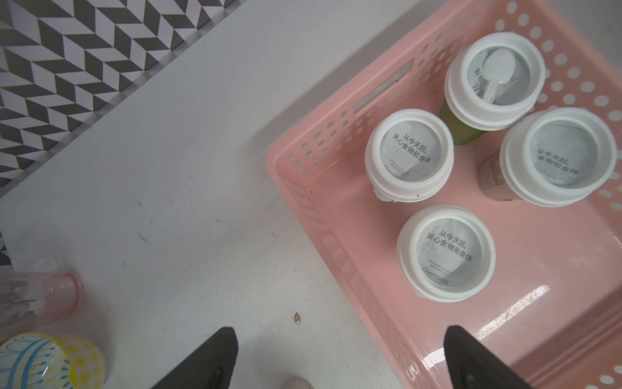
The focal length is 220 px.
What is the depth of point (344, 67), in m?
0.280
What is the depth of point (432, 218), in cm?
16.9
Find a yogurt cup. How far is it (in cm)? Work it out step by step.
Pixel: (409, 151)
Edges: (365, 155), (453, 155)
Size in the image = 453 - 365 = 88 px
Actual size ≈ 6.7 cm
Distance from the camera = focal length × actual size / size in the image = 220 × 6.7 / 88 = 16.8 cm
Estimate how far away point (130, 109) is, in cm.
32.1
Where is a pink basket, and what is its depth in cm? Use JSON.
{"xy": [545, 315], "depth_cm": 21.8}
